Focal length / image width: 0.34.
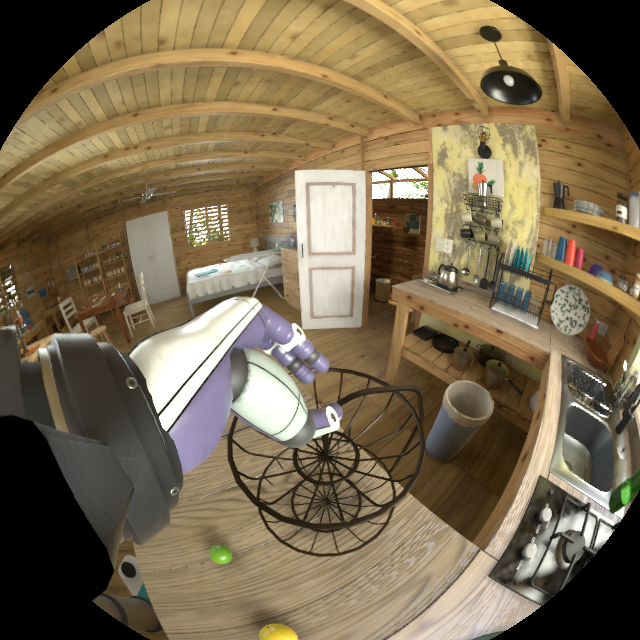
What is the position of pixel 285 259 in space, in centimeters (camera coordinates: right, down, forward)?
(-53.2, -93.3, 325.1)

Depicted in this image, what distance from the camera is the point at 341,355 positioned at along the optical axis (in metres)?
2.314

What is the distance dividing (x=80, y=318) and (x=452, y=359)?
466.0cm

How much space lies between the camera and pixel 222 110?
3.315ft

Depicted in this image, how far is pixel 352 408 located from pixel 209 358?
5.763ft

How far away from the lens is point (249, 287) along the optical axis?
12.229ft

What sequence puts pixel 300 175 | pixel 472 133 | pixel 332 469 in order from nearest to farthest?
pixel 332 469
pixel 472 133
pixel 300 175

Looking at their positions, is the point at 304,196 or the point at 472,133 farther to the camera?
the point at 304,196

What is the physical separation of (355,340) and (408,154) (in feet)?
7.011

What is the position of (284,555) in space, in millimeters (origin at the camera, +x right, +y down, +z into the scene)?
(-65, 429, 226)

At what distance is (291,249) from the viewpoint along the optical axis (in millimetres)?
3015

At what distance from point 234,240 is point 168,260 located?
1.851 meters

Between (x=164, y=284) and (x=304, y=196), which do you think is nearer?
(x=304, y=196)

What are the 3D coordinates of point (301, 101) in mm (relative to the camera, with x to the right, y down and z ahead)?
(-155, -1834, 1171)

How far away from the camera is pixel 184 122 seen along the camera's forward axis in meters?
1.103

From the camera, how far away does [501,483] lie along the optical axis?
0.804 m

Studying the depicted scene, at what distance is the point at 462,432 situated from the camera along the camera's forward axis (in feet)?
3.065

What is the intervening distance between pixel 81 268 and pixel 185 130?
4.855m

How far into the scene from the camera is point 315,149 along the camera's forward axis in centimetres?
254.2

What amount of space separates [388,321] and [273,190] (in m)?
3.543

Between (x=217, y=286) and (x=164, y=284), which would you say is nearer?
(x=217, y=286)

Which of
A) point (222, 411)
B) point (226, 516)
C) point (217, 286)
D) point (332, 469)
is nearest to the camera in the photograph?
point (222, 411)

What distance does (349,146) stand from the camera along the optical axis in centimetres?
204.6
